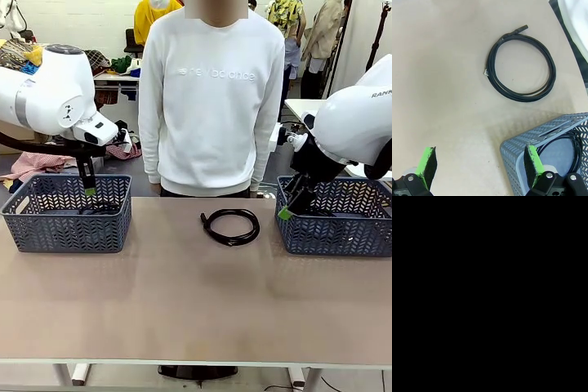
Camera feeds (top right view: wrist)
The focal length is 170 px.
Q1. From the camera, how far is the table at 404,82? Use cm. Number only.
A1. 31.1

Q2. From the camera, how far is pixel 566,82? Use cm. Number only.
A2. 39.7

Q3. From the camera, how far is pixel 550,112? Use cm. Number only.
A3. 38.1

